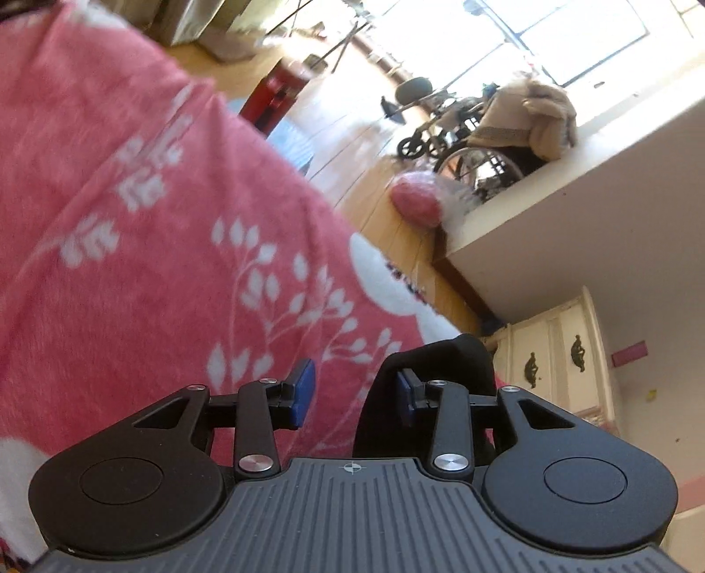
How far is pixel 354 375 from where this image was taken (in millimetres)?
249

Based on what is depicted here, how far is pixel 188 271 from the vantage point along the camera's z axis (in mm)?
190

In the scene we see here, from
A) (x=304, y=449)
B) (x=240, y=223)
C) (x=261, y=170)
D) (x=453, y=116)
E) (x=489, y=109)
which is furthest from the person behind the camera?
(x=453, y=116)

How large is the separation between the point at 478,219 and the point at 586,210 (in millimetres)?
489

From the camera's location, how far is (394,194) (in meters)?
1.413

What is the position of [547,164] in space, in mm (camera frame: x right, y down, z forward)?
(826, -536, 1164)

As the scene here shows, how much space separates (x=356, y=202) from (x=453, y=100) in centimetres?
82.9

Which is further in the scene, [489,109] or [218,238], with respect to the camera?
[489,109]

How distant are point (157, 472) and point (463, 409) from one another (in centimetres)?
7.8

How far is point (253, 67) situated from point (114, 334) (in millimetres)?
1515

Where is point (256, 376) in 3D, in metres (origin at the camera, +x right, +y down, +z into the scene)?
(-0.062, 0.055, 0.197)

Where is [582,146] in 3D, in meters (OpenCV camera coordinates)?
(0.933, -0.586, 1.015)

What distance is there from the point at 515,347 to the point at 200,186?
1246mm

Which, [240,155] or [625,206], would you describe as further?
[625,206]

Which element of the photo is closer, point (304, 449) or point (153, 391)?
point (153, 391)

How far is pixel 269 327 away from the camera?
21.6 cm

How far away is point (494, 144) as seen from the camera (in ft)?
4.165

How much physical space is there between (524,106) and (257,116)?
1105 millimetres

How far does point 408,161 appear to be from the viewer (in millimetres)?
1694

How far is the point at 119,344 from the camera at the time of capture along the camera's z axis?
145mm

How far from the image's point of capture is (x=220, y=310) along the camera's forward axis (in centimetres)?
19.7

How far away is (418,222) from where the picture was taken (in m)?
1.425

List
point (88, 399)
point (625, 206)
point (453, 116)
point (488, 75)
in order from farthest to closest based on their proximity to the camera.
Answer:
point (488, 75), point (453, 116), point (625, 206), point (88, 399)
